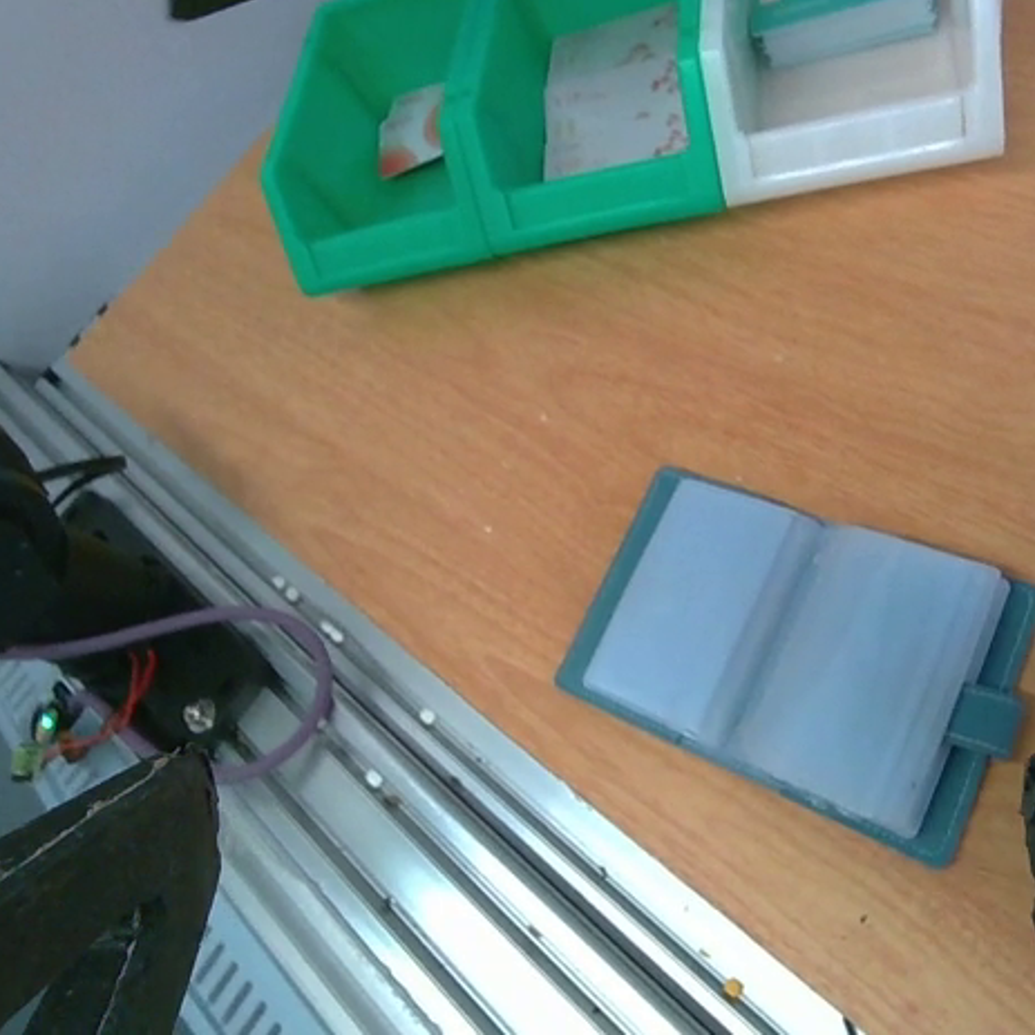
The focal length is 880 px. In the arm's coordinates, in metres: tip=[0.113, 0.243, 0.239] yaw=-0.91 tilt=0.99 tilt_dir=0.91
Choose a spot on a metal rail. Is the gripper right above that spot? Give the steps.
Metal rail: at (419, 723)
Where the gripper would land: (873, 910)
Offset right in the image ≈ -0.181 m
Offset up in the image ≈ 0.078 m
Image right, in the arm's axes = (cos(yaw), sin(yaw)) = (cos(-0.91), sin(-0.91)) = (0.614, -0.790)
Image up, in the arm's axes = (-sin(yaw), cos(yaw)) = (0.790, 0.614)
Move = offset right × image right + offset up × image up = -0.181 × (0.614, -0.790) + 0.078 × (0.790, 0.614) = (-0.050, 0.191) m
Target = tip + move = (0.113, 0.243) + (-0.050, 0.191) = (0.063, 0.434) m
Distance to move = √((-0.050)² + 0.191²) = 0.197 m
Lined up (within 0.02 m)? 0.197 ≥ 0.02, so no
